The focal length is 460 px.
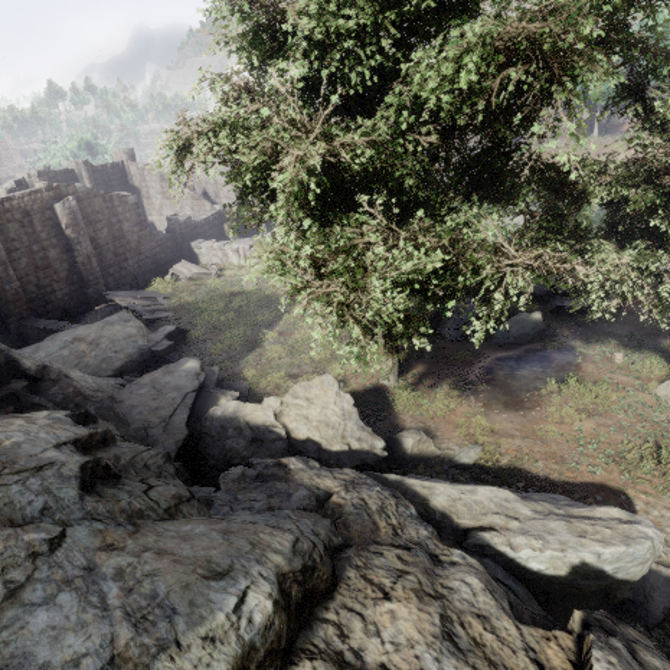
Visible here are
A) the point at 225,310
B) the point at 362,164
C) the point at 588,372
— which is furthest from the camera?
the point at 225,310

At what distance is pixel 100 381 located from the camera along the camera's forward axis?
15244mm

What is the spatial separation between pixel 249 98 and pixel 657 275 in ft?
36.2

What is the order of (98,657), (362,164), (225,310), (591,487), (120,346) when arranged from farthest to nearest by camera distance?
(225,310) > (120,346) > (591,487) > (362,164) > (98,657)

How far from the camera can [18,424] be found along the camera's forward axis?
7.19 meters

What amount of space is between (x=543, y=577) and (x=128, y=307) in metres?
23.7

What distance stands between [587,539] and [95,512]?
7.03 metres

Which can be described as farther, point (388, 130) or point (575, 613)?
point (388, 130)

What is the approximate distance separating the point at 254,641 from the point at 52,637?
1.55 m

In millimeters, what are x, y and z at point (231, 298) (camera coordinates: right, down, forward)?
(-6233, -2036, 27277)

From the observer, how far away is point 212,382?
53.1 feet

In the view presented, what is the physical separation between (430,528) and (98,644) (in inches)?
186

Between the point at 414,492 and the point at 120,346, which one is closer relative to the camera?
the point at 414,492

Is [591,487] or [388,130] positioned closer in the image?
[388,130]

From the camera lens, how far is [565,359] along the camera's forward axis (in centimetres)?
1646

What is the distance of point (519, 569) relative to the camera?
7081 mm

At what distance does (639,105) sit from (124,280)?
2867 cm

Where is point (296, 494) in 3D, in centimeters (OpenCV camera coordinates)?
(-62, 250, 693)

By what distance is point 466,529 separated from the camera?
293 inches

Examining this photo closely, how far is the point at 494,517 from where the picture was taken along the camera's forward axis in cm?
749

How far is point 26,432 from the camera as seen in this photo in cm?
648

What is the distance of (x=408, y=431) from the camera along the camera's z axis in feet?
42.4

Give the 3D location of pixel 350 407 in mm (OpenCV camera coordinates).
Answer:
(378, 1919, 11942)
